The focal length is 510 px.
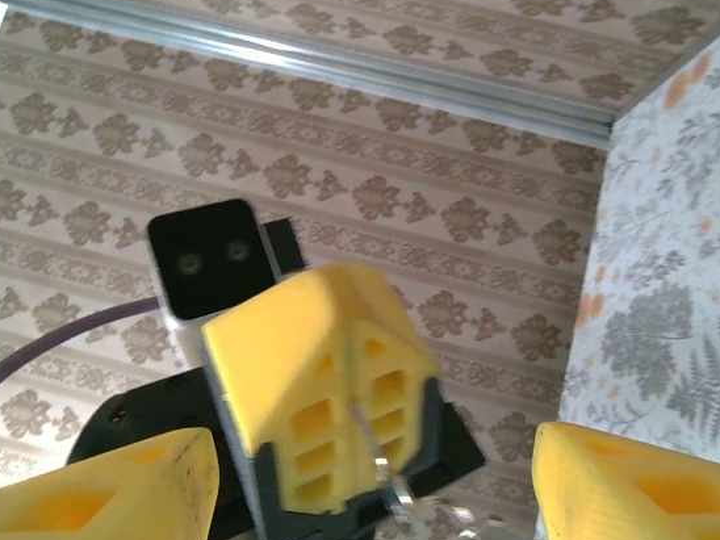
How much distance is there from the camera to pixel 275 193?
764 millimetres

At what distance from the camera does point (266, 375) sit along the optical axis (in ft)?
0.357

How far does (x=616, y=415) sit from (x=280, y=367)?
1.573 ft

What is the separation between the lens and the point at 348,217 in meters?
0.757

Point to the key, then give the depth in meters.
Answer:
[384,464], 0.130 meters

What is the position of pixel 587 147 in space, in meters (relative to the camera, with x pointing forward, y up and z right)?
(0.755, 0.183, 0.342)

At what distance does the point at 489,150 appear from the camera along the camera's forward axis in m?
0.760

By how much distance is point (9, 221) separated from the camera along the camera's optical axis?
769 mm

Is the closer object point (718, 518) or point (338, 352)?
point (718, 518)

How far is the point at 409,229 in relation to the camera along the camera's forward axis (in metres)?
0.752

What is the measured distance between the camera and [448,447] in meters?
0.167

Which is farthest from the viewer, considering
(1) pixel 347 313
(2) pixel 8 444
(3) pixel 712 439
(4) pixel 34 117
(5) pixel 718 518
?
(4) pixel 34 117

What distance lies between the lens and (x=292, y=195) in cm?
76.3

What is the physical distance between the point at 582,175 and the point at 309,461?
2.433ft

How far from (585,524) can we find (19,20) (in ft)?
3.369

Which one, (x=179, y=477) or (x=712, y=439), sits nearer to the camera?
(x=179, y=477)

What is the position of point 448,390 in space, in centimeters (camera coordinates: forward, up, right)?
(72.8, -17.0, 12.5)

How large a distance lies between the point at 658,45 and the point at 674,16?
51mm
